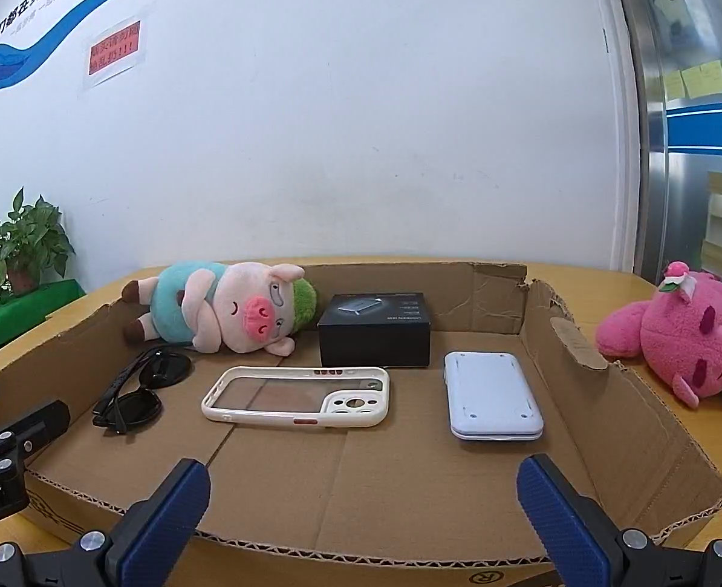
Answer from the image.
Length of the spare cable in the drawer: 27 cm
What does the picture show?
A shallow cardboard box on a table holds a plush pig, sunglasses, a phone case, a black box and a flat white case, with gripper fingers in the foreground.
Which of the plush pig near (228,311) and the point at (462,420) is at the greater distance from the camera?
The plush pig near (228,311)
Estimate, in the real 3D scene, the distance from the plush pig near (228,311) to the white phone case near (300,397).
Approx. 0.114 meters
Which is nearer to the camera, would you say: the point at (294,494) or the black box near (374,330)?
The point at (294,494)
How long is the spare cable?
The spare cable is 27 cm long.
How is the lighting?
Bright and fairly even.
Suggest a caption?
A robot gripper reaches toward assorted items in an open cardboard box.
